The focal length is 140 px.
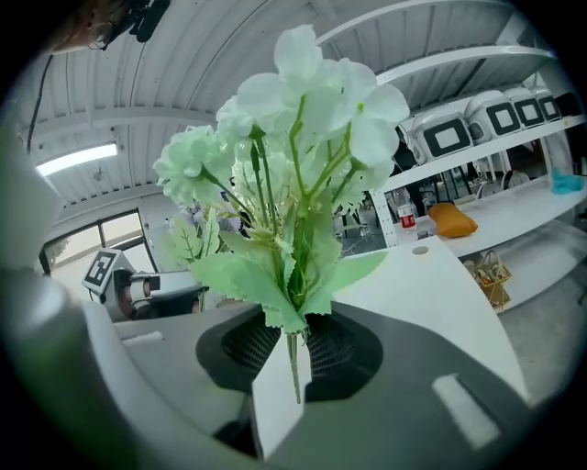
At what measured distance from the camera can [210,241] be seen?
0.614ft

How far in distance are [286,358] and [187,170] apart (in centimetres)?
35.1

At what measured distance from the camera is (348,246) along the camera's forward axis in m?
2.038

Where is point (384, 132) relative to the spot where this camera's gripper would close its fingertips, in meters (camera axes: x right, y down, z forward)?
(0.050, -0.100, -0.055)

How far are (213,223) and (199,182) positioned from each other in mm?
126

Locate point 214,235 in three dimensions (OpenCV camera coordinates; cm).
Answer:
(-11.7, 0.6, 18.6)

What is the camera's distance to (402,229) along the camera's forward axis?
0.821m

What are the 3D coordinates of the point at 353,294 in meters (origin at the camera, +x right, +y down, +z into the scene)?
(0.166, 0.179, 0.360)

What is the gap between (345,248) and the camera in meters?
2.019

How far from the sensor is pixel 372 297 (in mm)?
311

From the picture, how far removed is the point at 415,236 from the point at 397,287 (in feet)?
1.672

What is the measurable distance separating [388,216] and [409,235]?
0.332m

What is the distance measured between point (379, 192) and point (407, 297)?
1.383 feet

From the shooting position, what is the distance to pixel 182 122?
120.5 cm

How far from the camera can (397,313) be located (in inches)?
9.03

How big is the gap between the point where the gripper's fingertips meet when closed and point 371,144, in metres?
0.116

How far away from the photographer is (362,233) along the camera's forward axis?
88.87 inches

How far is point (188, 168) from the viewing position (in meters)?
0.067

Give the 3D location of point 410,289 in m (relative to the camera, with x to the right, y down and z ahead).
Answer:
(0.282, 0.143, 0.269)
